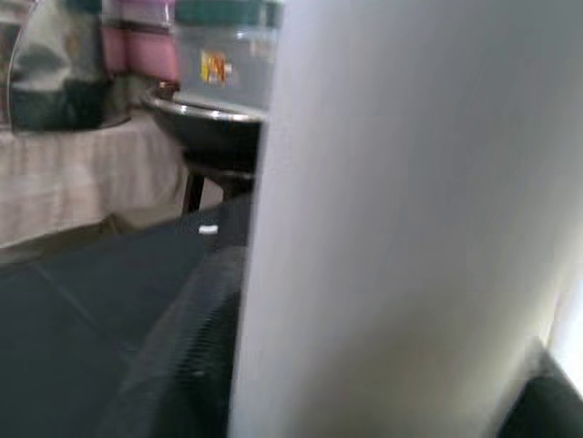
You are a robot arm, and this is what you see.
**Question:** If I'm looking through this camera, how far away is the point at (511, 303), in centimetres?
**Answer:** 7

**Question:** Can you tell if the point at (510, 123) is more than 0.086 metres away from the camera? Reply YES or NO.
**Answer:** NO

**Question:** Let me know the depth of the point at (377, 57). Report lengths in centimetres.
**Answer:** 6

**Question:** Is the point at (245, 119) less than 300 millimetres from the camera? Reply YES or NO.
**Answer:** NO

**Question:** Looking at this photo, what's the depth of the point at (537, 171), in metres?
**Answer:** 0.08

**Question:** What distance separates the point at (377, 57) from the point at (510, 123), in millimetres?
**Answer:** 27

